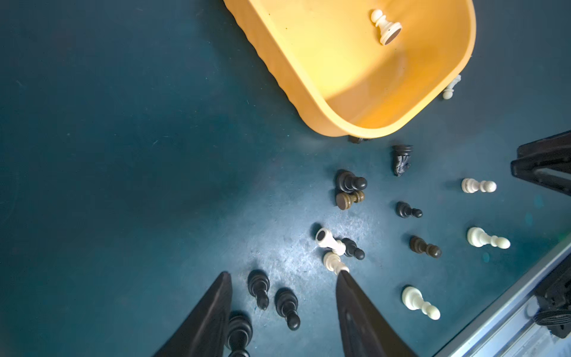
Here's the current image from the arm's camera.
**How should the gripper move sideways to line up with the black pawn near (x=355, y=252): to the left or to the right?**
Right.

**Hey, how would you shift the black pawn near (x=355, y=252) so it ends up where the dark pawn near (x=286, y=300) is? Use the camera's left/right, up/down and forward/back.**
Left 6.4 centimetres; down 3.9 centimetres; back 0.6 centimetres.

